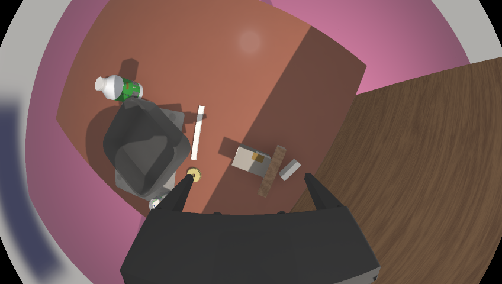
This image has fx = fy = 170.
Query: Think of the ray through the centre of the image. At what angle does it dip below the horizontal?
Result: 85 deg
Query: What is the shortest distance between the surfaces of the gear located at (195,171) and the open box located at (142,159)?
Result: 0.025 m
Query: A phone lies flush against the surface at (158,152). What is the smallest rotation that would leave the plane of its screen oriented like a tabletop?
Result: 0 deg
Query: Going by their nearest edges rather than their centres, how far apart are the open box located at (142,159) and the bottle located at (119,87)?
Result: 0.019 m
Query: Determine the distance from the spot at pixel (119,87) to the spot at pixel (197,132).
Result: 0.221 m
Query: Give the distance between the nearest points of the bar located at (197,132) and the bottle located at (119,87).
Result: 0.179 m
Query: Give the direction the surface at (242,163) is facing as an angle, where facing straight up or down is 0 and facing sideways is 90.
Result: 0 deg
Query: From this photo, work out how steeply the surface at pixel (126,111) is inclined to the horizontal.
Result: 90 deg
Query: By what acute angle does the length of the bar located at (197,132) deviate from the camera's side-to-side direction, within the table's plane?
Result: 80 deg
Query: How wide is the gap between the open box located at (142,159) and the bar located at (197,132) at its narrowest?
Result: 0.006 m
